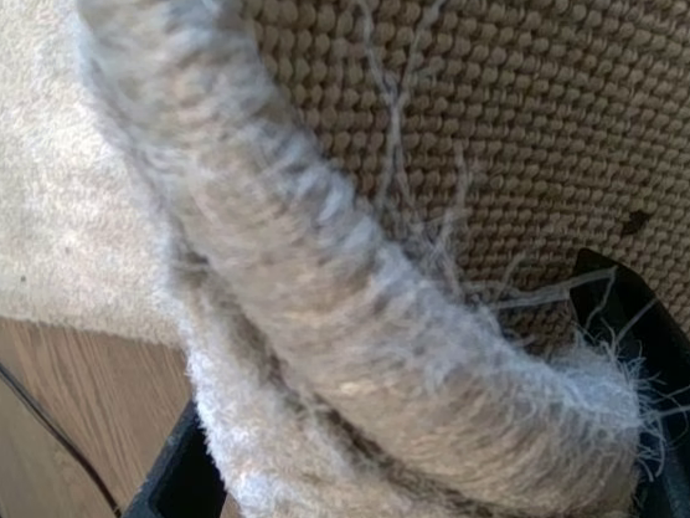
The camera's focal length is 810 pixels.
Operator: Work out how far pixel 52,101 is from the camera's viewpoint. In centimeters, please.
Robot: 54.0 centimetres
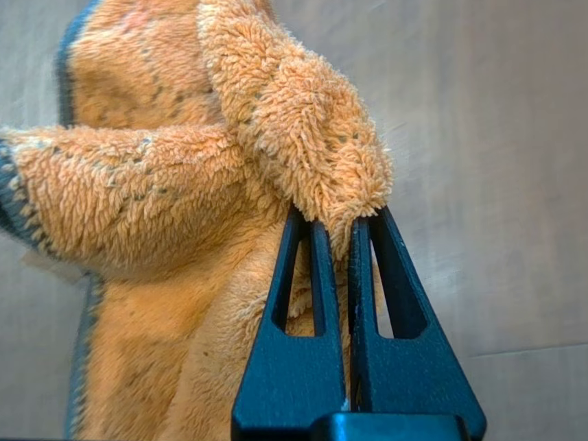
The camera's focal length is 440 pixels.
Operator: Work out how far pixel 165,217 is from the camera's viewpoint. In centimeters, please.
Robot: 13.1 centimetres
